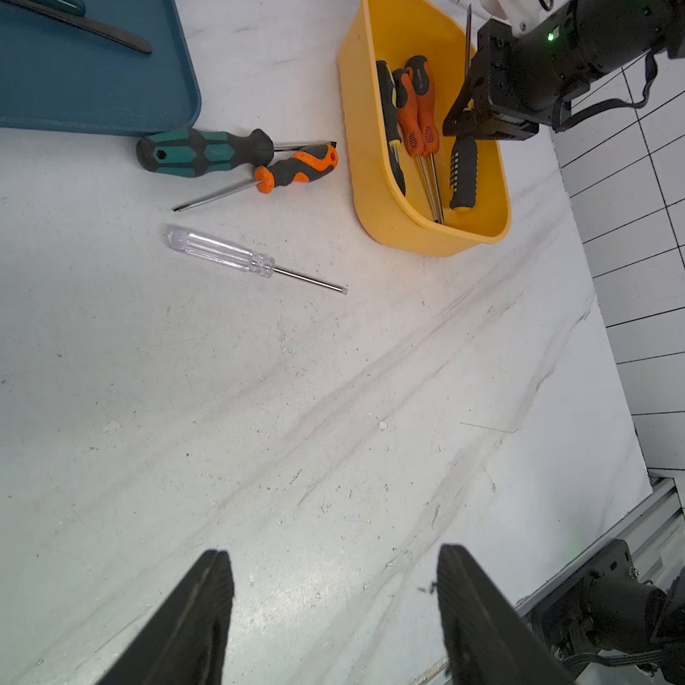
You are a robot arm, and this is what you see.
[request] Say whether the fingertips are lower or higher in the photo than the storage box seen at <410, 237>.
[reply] Lower.
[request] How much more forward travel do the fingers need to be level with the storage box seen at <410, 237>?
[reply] 0.284 m.
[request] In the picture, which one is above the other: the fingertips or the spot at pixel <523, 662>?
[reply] The fingertips.
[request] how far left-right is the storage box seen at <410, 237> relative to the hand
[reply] Right by 0.077 m.
